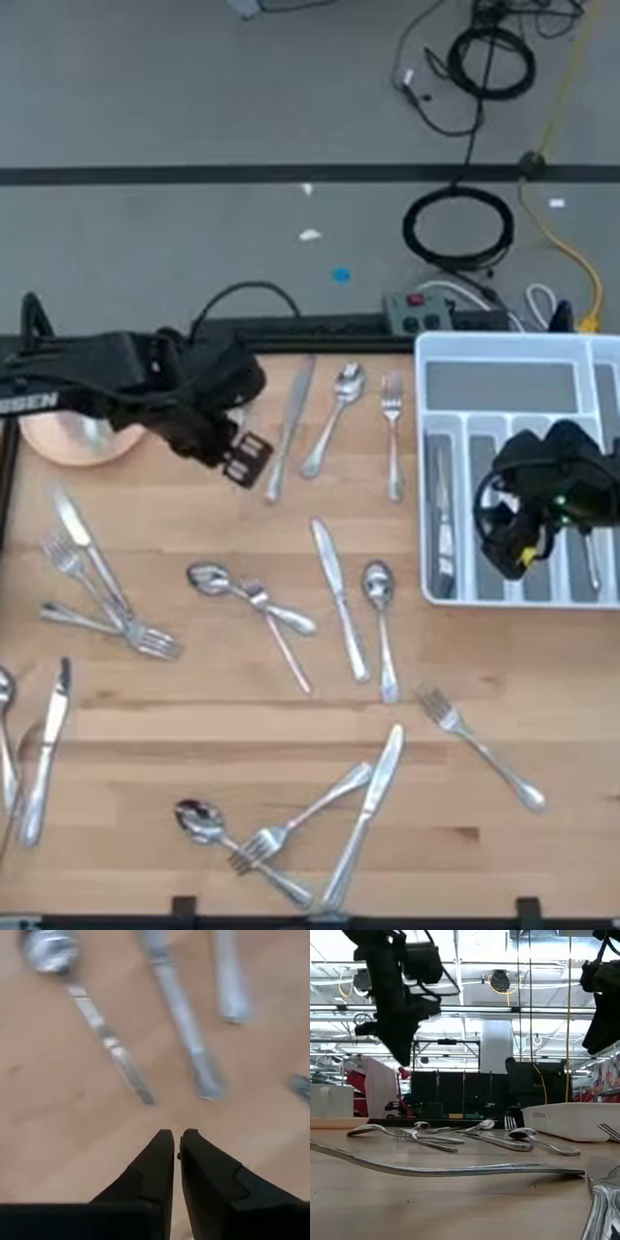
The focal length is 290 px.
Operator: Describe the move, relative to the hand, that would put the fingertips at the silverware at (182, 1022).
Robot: right: 14 millimetres, up: 30 millimetres and forward: 136 millimetres
